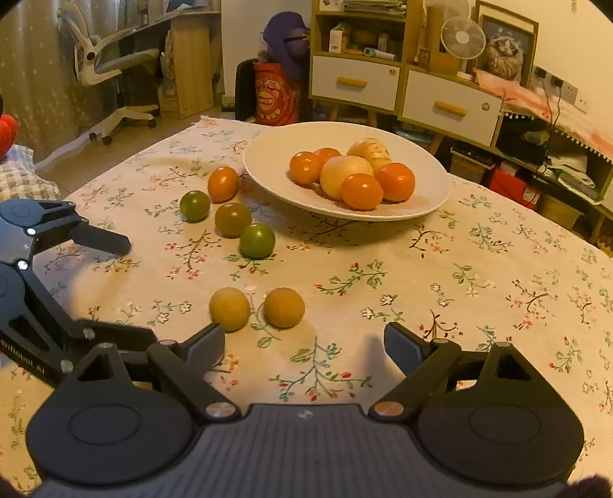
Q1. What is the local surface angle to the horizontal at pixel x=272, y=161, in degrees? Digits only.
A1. 31

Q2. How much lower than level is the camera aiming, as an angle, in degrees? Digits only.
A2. 41

